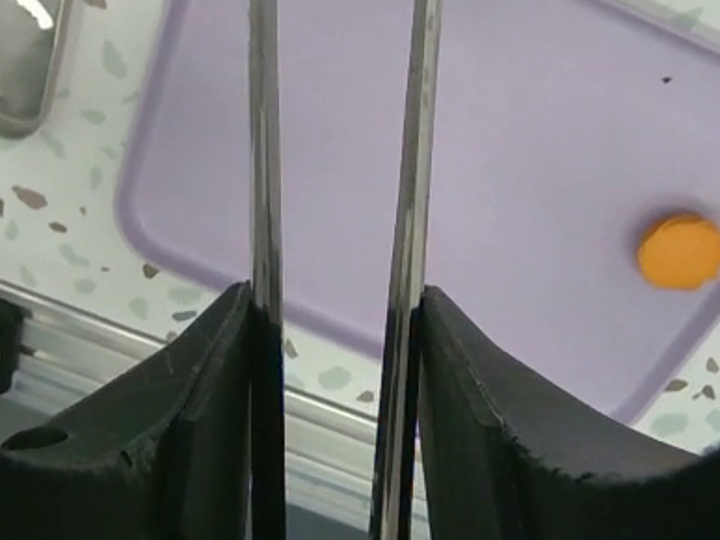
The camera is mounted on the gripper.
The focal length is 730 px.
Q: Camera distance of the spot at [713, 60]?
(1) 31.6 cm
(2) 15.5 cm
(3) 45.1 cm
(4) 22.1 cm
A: 1
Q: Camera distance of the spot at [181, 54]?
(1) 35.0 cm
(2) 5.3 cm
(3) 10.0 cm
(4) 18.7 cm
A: 1
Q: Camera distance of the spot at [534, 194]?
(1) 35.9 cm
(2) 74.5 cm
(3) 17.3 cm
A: 1
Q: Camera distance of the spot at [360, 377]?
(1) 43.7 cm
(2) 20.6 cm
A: 1
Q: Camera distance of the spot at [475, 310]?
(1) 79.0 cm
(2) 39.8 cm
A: 2
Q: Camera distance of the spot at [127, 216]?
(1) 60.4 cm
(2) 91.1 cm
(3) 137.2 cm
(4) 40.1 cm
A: 4
